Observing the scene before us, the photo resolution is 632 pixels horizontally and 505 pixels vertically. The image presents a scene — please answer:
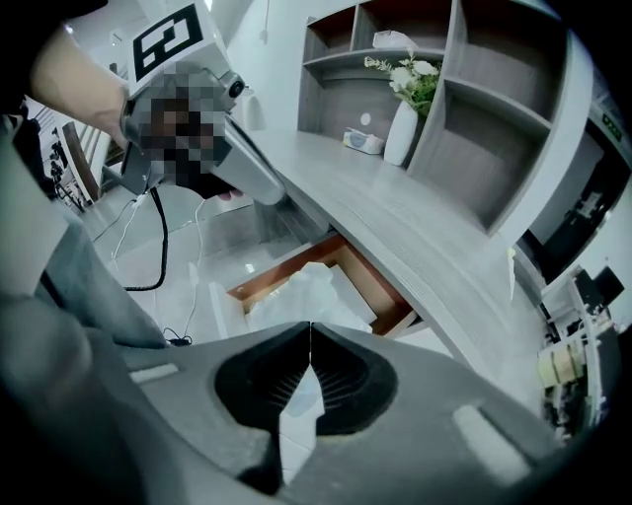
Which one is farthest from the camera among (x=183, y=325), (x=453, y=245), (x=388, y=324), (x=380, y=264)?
(x=183, y=325)

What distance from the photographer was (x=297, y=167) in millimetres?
270

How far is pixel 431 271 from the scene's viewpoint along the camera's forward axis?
130mm

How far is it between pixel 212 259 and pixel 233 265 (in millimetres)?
170

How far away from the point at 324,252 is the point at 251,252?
0.841 metres

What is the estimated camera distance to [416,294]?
0.368 feet

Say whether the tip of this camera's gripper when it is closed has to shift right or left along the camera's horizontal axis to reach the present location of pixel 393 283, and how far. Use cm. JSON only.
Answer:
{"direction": "right", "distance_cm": 7.9}

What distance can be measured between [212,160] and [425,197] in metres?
0.349

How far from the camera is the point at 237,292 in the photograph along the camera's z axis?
0.773ft

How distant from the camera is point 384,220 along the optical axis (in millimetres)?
178

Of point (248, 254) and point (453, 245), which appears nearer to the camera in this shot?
point (453, 245)

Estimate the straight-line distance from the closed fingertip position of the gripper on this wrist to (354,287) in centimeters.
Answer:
16.5

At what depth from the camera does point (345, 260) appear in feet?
0.958

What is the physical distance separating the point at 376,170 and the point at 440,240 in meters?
0.237

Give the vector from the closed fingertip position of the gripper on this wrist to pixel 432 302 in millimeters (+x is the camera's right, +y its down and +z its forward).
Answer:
(111, -8, 1)

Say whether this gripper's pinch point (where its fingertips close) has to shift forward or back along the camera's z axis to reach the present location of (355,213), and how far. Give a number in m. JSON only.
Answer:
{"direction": "forward", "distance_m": 0.073}

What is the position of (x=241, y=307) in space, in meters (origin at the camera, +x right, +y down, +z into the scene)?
(-0.135, 0.104, 0.251)

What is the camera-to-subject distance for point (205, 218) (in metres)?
0.771

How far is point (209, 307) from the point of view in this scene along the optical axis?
71.6 cm

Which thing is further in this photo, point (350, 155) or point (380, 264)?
point (350, 155)

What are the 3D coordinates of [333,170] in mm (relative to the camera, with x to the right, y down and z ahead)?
(38, -162, 276)

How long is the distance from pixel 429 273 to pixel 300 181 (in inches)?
8.45

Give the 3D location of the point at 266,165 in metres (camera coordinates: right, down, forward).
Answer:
(-0.040, -0.072, 0.112)

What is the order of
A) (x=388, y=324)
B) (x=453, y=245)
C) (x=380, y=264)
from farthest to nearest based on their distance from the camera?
1. (x=388, y=324)
2. (x=453, y=245)
3. (x=380, y=264)

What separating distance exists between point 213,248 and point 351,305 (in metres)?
1.027

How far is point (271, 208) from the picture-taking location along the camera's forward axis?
877 mm

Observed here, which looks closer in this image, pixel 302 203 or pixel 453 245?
pixel 453 245
